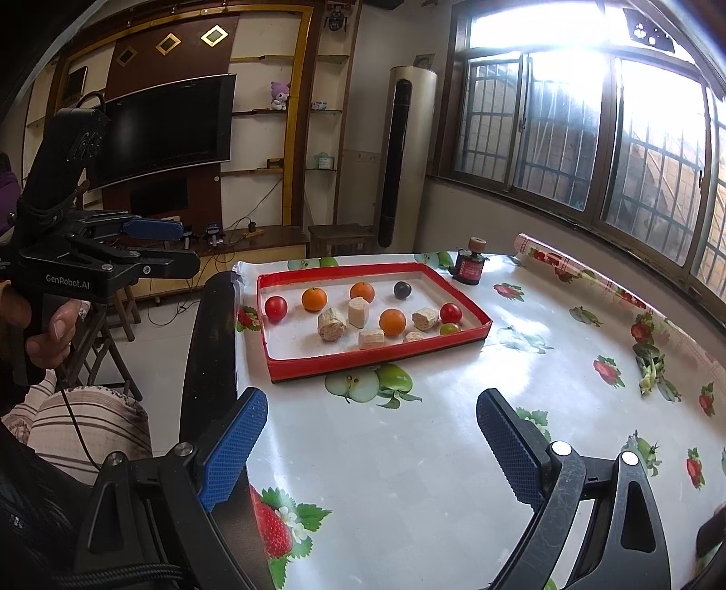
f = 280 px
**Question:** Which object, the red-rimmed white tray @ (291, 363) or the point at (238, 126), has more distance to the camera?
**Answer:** The point at (238, 126) is farther.

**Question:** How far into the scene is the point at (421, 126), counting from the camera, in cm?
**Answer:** Roughly 170.6 cm from the viewpoint.

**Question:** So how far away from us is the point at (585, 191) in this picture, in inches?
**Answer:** That's 45.6 in.

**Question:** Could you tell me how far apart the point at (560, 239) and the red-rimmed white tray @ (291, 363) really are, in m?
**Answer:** It comes to 1.545 m.

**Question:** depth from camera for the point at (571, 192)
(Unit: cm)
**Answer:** The point at (571, 192) sits about 126.1 cm away.

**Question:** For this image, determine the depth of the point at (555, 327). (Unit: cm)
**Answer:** Close to 43.4 cm.

